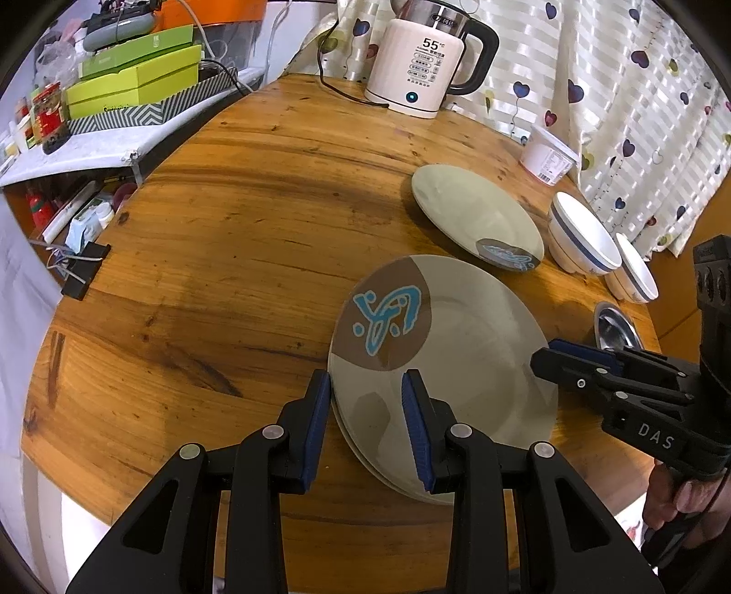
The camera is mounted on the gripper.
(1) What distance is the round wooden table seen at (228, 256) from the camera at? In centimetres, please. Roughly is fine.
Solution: It's roughly 17 cm from the lens.
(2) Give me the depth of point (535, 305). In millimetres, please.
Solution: I'd say 221 mm.
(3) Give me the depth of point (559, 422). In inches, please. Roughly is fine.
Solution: The depth is 6 in.
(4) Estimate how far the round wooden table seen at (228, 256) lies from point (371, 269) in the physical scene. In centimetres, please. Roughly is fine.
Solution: Looks like 10 cm.
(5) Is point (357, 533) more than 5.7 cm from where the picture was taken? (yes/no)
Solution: yes
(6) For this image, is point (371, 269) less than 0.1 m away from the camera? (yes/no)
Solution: no
